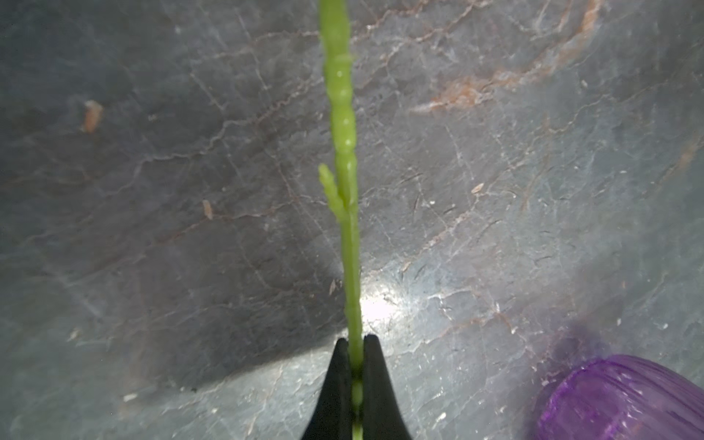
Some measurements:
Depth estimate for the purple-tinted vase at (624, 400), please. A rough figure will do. approx. 0.13 m
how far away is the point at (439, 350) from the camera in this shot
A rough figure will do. approx. 0.12 m
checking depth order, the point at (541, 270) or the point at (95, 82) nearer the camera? the point at (95, 82)
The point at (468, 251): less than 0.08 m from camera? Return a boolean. false
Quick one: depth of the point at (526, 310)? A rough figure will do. approx. 0.14 m
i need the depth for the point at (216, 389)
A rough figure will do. approx. 0.10 m
